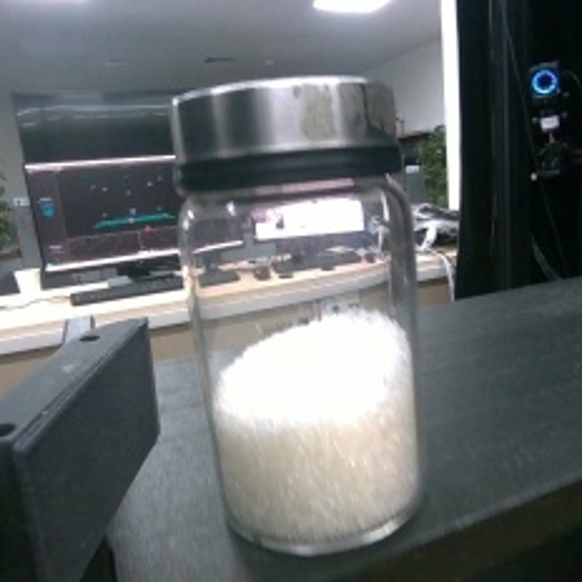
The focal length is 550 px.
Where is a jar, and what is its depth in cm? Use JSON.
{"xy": [347, 482], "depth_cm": 14.0}
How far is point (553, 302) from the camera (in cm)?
35.2
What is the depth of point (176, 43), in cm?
508.6
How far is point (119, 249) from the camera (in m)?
1.809
